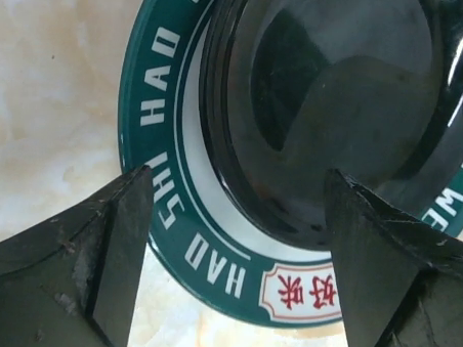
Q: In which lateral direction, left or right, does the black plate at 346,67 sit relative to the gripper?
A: right
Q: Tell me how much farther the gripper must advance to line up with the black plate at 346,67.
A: approx. 0.058 metres
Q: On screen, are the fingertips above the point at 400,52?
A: no
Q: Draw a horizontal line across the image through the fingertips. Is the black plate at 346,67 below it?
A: no
